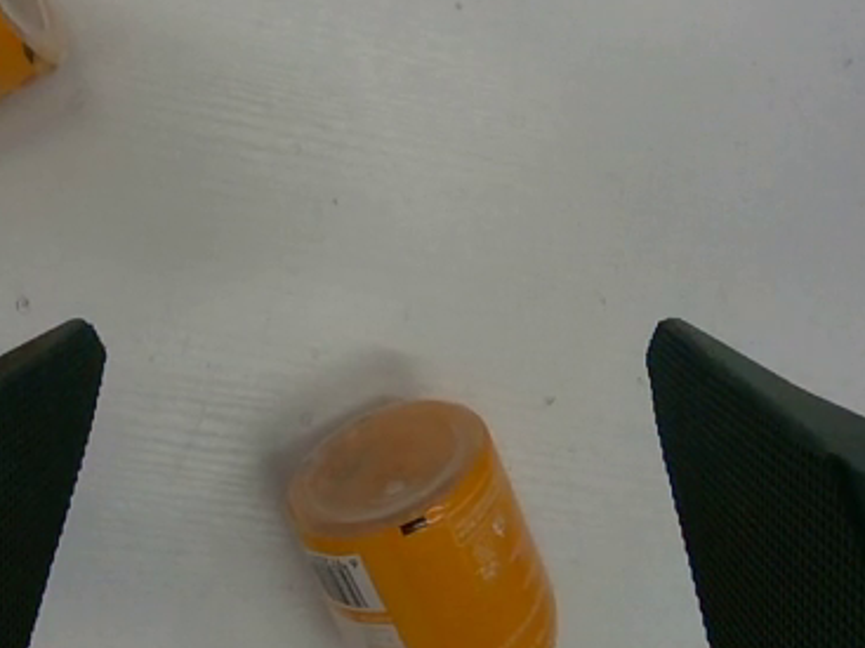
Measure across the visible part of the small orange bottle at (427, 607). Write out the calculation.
Physical span: about 5.9 cm
Endpoints: (344, 642), (541, 561)
Span in pixels = sqrt((541 - 344)^2 + (642 - 561)^2) = 213 px
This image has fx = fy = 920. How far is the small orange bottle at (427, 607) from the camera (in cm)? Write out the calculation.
Distance from the camera = focal length * physical span / span in pixels = 920 * 5.9 / 213 = 25.5 cm
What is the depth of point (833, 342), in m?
0.355
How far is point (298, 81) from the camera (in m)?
0.287
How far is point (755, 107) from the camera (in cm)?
34.0
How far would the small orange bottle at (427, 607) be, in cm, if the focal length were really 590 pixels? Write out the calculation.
Distance from the camera = focal length * physical span / span in pixels = 590 * 5.9 / 213 = 16.3 cm
